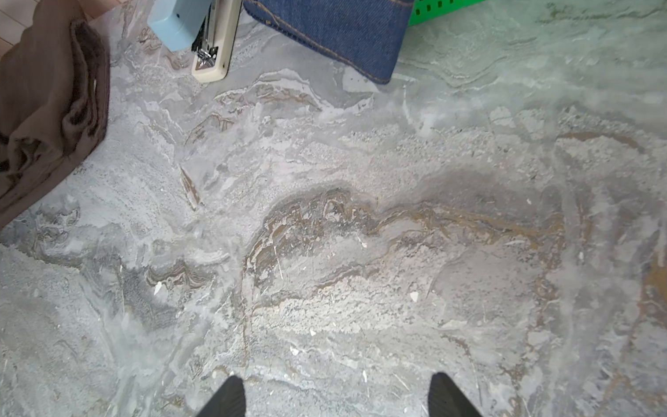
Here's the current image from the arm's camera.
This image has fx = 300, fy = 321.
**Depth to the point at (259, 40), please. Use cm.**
Approximately 29.9 centimeters.

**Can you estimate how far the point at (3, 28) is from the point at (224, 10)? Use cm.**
Best guess: 47.2 centimeters.

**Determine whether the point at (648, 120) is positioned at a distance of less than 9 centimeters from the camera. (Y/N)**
N

